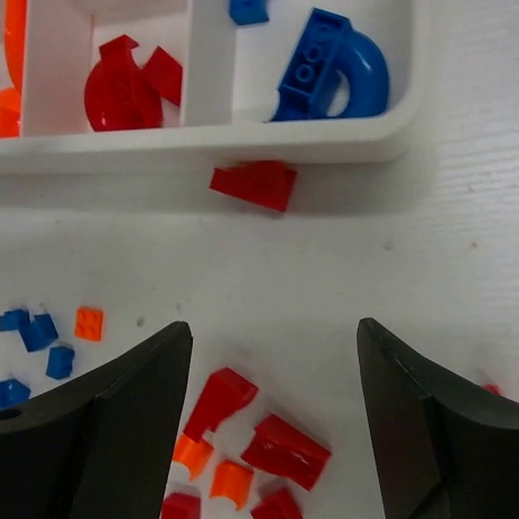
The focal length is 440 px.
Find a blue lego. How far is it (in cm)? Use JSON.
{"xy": [330, 49], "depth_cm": 16.7}
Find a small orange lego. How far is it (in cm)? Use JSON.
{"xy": [89, 318], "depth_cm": 23.6}
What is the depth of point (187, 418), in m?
0.216
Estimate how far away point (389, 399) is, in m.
0.103
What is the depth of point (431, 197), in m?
0.177
